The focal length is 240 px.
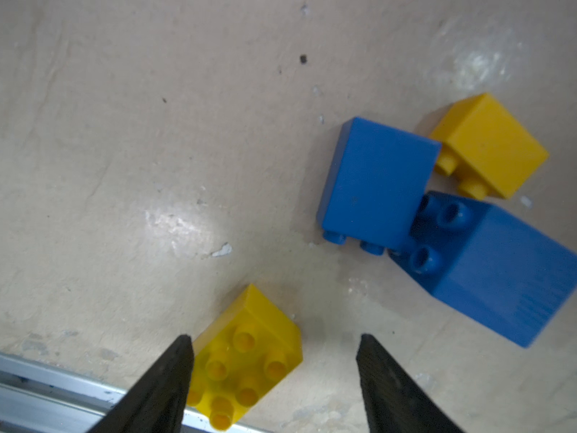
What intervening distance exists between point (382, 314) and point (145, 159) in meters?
0.12

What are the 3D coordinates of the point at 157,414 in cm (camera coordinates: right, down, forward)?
(-3.7, 5.2, 6.7)

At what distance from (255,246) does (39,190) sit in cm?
9.6

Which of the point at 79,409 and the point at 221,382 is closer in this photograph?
the point at 221,382

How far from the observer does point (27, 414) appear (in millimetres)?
123

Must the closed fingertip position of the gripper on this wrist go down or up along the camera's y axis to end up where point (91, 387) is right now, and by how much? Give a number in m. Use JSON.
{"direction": "down", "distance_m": 0.033}

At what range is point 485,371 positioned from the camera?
12.5 centimetres

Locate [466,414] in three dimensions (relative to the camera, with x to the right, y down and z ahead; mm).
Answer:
(90, 94, 130)

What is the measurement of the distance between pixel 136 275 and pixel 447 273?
4.85 inches

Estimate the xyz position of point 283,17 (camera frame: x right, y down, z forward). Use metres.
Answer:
(-0.002, -0.070, 0.090)

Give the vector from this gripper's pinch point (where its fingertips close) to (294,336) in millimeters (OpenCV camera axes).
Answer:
(8, -1, 11)

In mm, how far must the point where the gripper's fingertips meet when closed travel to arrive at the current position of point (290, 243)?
41

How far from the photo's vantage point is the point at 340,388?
0.408ft

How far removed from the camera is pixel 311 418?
128mm

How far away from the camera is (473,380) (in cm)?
12.6

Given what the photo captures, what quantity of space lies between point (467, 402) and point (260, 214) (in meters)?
0.14

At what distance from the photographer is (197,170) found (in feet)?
0.33

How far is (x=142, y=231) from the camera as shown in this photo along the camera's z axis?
105mm

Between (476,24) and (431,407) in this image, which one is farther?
(476,24)

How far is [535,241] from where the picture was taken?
3.01 inches

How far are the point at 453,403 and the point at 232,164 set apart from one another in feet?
0.51

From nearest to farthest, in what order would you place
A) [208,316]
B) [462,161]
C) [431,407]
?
[431,407], [462,161], [208,316]

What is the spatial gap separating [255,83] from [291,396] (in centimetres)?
13.8

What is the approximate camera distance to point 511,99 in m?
0.10

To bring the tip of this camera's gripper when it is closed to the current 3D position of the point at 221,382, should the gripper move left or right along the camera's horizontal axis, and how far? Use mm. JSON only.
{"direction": "left", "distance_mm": 21}

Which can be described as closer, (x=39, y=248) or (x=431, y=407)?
(x=431, y=407)

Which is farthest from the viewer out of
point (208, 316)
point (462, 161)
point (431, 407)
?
point (208, 316)
